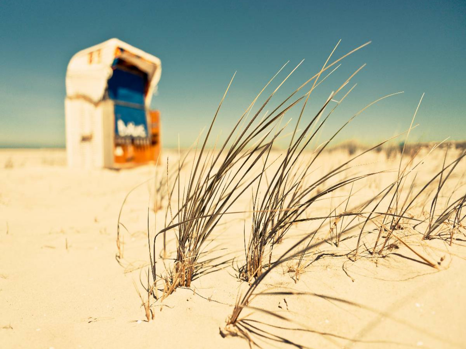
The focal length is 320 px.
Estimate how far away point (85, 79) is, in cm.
399.9
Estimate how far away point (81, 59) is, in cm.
412.4
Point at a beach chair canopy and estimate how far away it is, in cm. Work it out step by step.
Location: (113, 75)
Opposite edges: (66, 73), (160, 76)
Span in the image = √((160 − 66)² + (76 − 73)²) = 94 px
True span ≈ 120.0 cm
Distance = focal length × true span ÷ span in the image = 320 × 120.0 ÷ 94 = 408.5 cm
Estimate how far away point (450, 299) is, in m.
1.186
